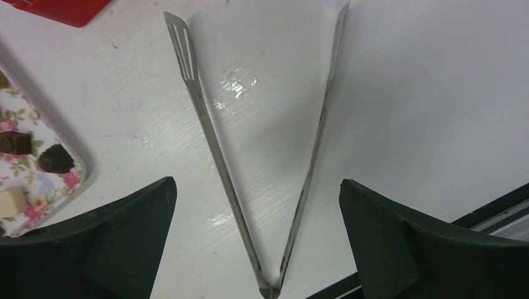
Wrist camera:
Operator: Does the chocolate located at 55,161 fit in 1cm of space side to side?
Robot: No
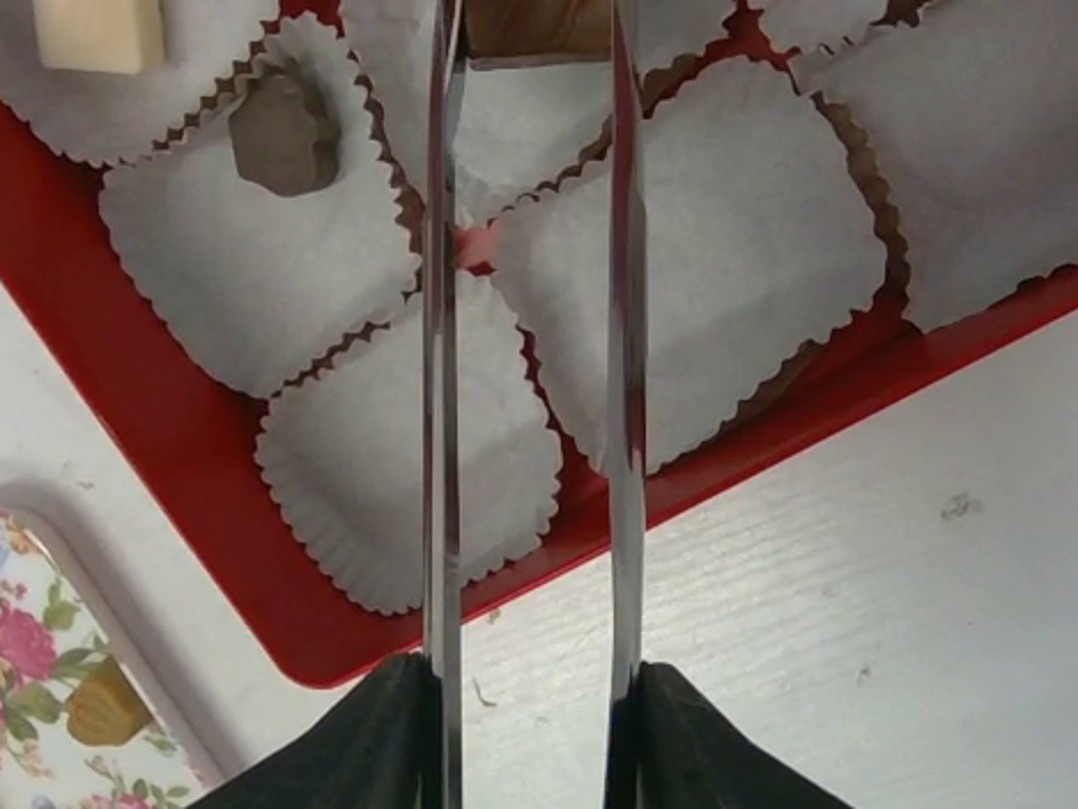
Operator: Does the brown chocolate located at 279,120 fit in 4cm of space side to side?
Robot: Yes
